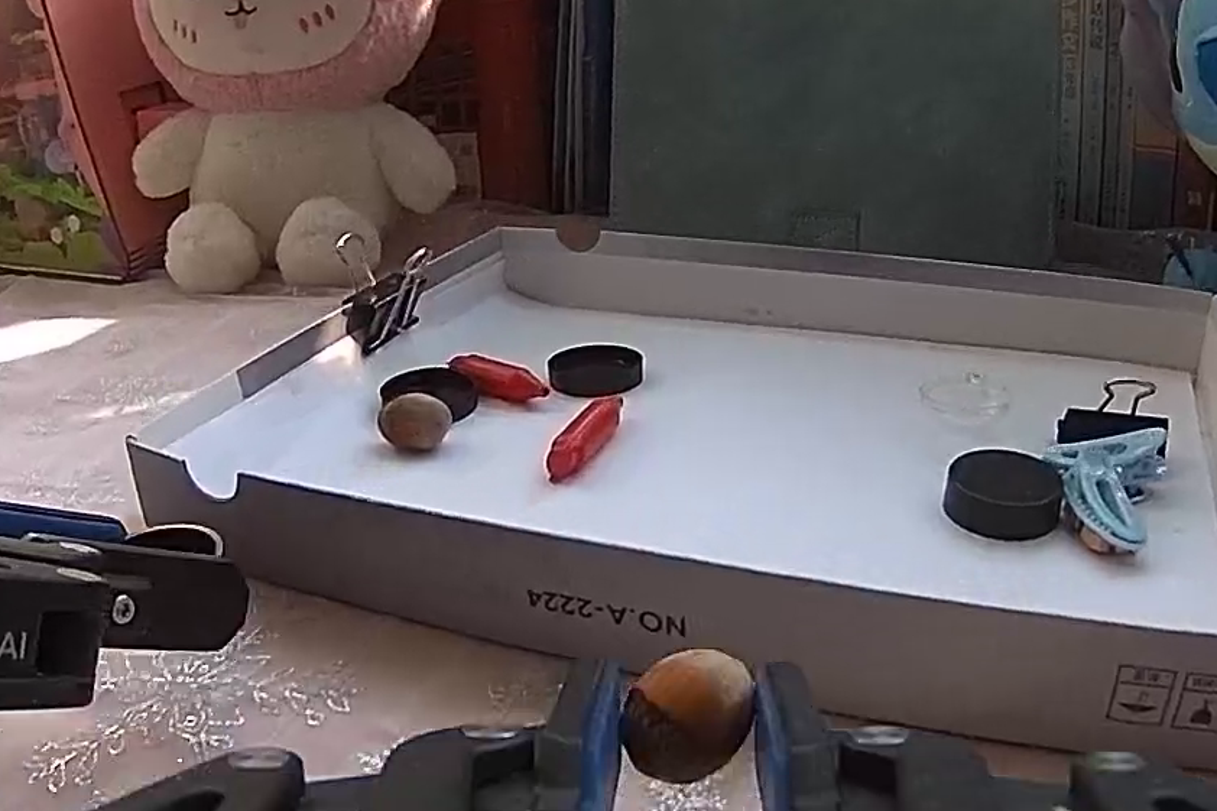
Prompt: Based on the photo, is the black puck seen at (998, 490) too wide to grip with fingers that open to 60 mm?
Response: no

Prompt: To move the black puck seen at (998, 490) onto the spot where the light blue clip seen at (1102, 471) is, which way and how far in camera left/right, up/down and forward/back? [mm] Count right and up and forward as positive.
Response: [32, 5, 3]

